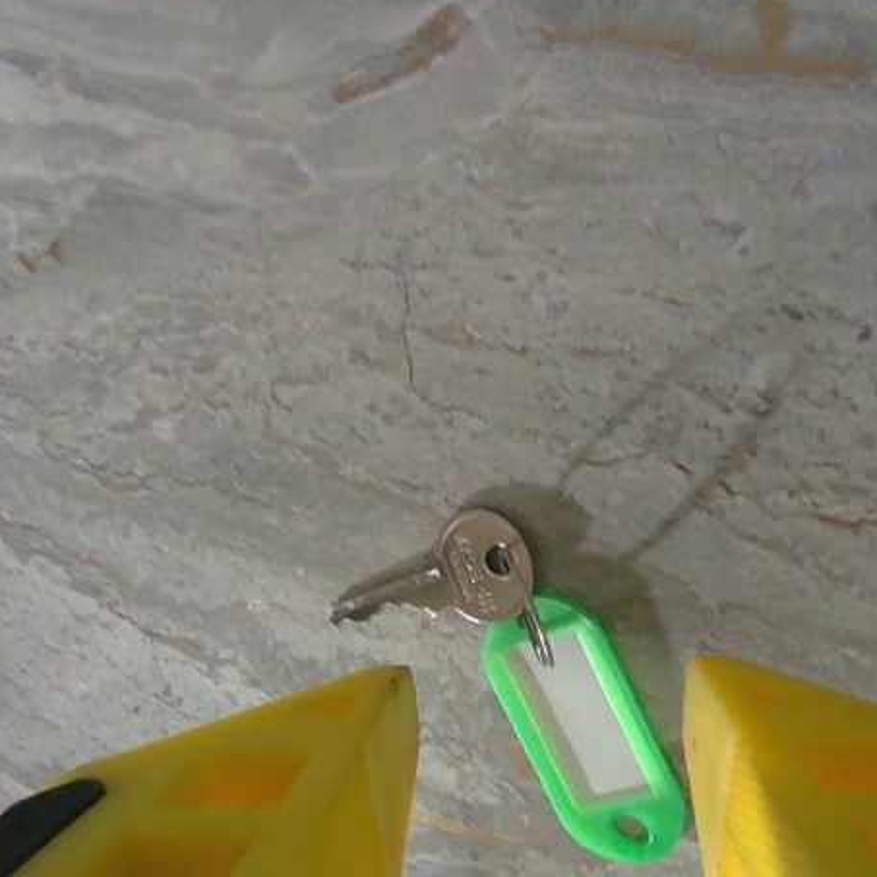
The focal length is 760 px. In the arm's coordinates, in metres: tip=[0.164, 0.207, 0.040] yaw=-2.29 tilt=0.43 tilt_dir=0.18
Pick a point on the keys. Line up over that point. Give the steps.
Keys: pixel (575, 713)
Where the gripper would land: (608, 609)
Gap right in the picture: about -0.006 m
Gap up in the picture: about -0.019 m
Picture right, in the arm's axes = (cos(yaw), sin(yaw)) = (cos(-2.29), sin(-2.29)) = (-0.659, -0.752)
Picture up, in the arm's axes = (-sin(yaw), cos(yaw)) = (0.752, -0.659)
Move = gap right * picture right + gap up * picture up = -0.006 * (-0.659, -0.752) + (-0.019) * (0.752, -0.659) = (-0.010, 0.017) m
Target = tip + move = (0.164, 0.207) + (-0.010, 0.017) = (0.154, 0.224) m
Distance to move = sqrt((-0.010)^2 + 0.017^2) = 0.01972 m
Lined up before moving (within 0.02 m)? 0.01972 < 0.02, so yes
